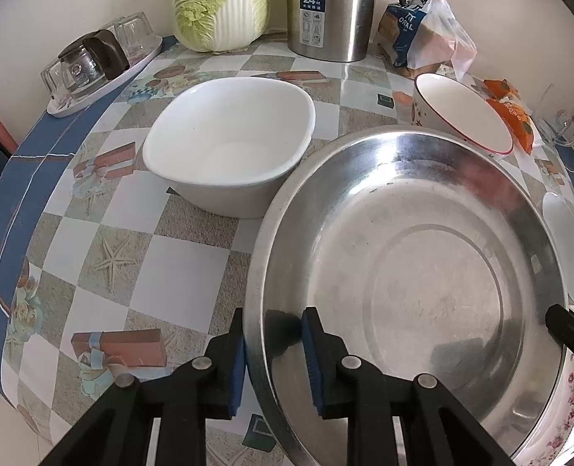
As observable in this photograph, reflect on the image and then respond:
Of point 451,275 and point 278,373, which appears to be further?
point 451,275

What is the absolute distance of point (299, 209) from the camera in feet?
0.429

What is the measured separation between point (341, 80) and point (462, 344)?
1.012ft

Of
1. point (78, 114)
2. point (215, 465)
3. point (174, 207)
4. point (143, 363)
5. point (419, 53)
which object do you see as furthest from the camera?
point (78, 114)

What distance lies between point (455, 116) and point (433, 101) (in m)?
0.035

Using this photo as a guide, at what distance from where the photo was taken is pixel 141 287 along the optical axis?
0.164 m

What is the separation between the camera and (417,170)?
162 mm

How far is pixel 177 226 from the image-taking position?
0.611 ft

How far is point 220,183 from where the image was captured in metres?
0.128

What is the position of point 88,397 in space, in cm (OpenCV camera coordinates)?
(-15.4, 12.6, 12.1)

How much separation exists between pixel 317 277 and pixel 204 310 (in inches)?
3.12

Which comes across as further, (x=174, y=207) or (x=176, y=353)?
(x=174, y=207)

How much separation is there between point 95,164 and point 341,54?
0.352m

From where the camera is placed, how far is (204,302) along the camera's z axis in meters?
0.161

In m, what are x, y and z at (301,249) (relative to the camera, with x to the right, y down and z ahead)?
(0.008, 0.009, 0.136)

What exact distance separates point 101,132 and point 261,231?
292mm

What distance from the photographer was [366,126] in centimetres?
23.6

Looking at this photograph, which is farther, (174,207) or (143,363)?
(174,207)

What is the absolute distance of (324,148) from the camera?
5.48 inches

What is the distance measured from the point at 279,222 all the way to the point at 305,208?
2.3cm

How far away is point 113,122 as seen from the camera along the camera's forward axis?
0.252 meters

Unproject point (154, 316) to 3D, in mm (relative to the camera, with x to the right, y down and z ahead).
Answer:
(-94, 58, 155)

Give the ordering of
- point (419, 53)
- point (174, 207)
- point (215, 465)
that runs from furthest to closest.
point (419, 53) > point (174, 207) > point (215, 465)
